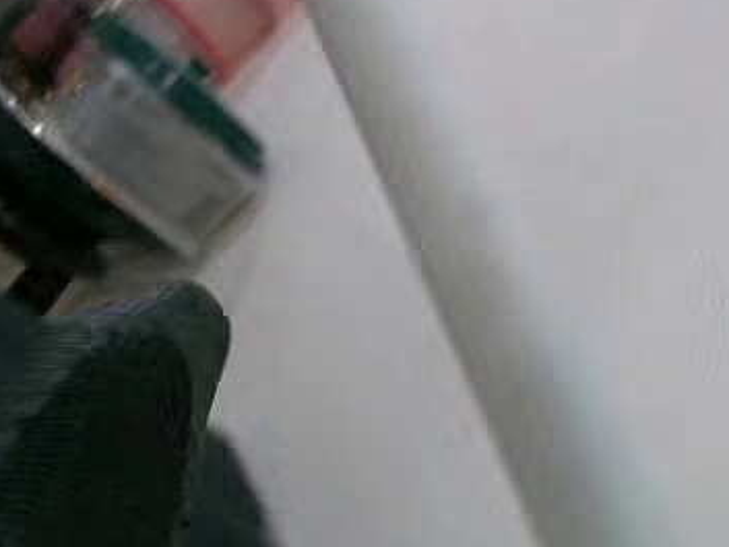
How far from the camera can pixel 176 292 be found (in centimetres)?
9.8

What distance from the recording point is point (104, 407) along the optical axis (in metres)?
0.075

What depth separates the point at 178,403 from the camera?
8.7 cm

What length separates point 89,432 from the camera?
7.3 cm

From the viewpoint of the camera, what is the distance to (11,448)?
0.220 feet

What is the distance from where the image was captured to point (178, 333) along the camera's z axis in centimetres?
8.9

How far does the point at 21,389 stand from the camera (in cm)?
7.2

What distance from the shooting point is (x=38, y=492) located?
0.066 meters
